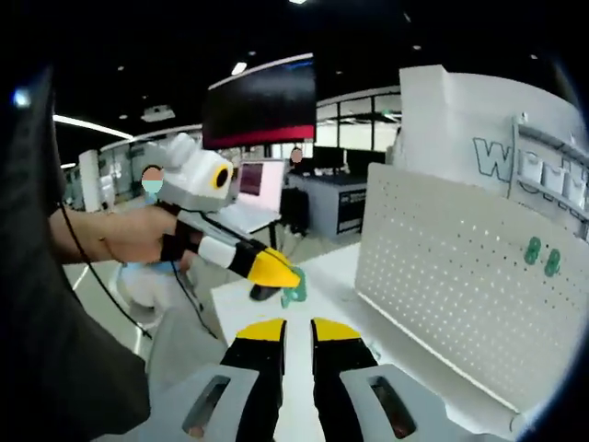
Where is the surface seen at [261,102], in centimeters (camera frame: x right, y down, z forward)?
(-13.7, -47.4, 61.6)

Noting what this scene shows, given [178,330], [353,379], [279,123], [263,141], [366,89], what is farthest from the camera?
[366,89]

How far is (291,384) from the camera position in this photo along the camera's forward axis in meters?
0.292

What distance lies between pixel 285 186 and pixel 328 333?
3218 mm

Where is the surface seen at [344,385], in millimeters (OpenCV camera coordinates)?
(15, 52, 48)

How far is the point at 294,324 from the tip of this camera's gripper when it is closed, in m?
0.367

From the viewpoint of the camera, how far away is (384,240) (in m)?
0.426

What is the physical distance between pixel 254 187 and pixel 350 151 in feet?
11.898

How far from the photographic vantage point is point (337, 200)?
2353 millimetres

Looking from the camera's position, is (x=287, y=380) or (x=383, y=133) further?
(x=383, y=133)

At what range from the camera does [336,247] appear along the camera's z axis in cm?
246.3

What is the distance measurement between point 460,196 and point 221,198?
364 millimetres

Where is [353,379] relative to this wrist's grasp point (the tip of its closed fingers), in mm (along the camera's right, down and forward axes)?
(8, -4, -78)

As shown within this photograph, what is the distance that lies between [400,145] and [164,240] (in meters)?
2.827

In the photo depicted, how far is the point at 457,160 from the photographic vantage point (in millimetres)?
1788

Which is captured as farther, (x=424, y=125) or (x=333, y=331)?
(x=424, y=125)

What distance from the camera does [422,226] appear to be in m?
0.325

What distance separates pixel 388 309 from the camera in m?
0.438

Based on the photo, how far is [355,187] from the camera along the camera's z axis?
8.019 feet

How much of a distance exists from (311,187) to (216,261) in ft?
8.494

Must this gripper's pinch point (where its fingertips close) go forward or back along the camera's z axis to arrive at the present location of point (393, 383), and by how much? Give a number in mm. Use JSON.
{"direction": "back", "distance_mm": 85}

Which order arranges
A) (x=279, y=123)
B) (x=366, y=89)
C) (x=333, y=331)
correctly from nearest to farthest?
(x=333, y=331)
(x=279, y=123)
(x=366, y=89)

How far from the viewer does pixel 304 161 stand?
9.614ft

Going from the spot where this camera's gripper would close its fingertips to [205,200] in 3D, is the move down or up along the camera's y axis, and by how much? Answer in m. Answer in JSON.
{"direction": "up", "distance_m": 0.085}

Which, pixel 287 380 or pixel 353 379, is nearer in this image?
pixel 353 379

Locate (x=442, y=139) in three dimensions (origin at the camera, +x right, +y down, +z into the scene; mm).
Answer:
(1847, -1143, 1806)

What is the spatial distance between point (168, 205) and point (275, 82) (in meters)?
0.643
